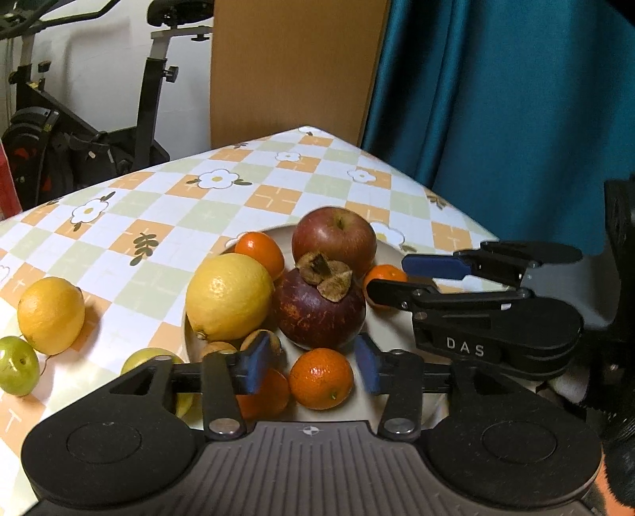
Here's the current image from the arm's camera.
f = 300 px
<question>What is the range offset of the white plate at pixel (383, 328) behind the big lemon at pixel (228, 296), in millimetres? Answer in a sentence.</question>
<answer>In this image, the white plate at pixel (383, 328) is behind the big lemon at pixel (228, 296) by roughly 51mm.</answer>
<question>What is the range offset of the red apple at pixel (333, 236) behind the dark mangosteen at pixel (318, 310), in millimetres? Answer in a sentence.</question>
<answer>In this image, the red apple at pixel (333, 236) is behind the dark mangosteen at pixel (318, 310) by roughly 45mm.</answer>
<question>What is the range offset of the surface at (180, 242) behind the surface at (327, 389), in millimetres? Answer in a sentence.</question>
<answer>In this image, the surface at (180, 242) is behind the surface at (327, 389) by roughly 121mm.</answer>
<question>What is the range offset of the surface at (89, 303) behind the mandarin at pixel (320, 379), in millimetres? Answer in a sentence.</question>
<answer>In this image, the surface at (89, 303) is behind the mandarin at pixel (320, 379) by roughly 54mm.</answer>
<question>Estimate the distance between the camera and the surface at (496, 223). In millimetres, please. Answer in a sentence.</question>
<answer>The camera sees the surface at (496, 223) at a depth of 382mm.</answer>
<question>What distance separates the surface at (469, 331) from the camera, in millimetres? Answer in a sentence.</question>
<answer>In this image, the depth of the surface at (469, 331) is roughly 121mm.</answer>
<question>What's the camera's distance to the surface at (254, 355), in millimetres? Answer in a sentence.</question>
<answer>The camera sees the surface at (254, 355) at a depth of 114mm.</answer>
<question>I want to know how far the surface at (151, 140) is from the camera. In millimetres, please. Answer in a sentence.</question>
<answer>The distance between the lens and the surface at (151, 140) is 807mm.</answer>
